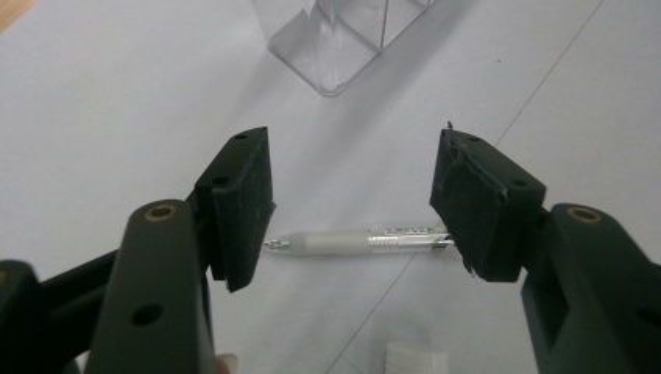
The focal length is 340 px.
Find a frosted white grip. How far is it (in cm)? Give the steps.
Pixel: (340, 242)
Endpoints: (290, 242), (368, 242)
Apparent size = 368 - 290 = 78 px
Real size ≈ 3.9 cm
Distance from the camera = focal length × real size / apparent size = 340 × 3.9 / 78 = 17.0 cm
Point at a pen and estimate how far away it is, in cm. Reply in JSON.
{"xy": [402, 239], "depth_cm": 16.6}
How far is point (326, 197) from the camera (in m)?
0.178
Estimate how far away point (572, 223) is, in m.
0.072
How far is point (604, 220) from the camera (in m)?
0.074
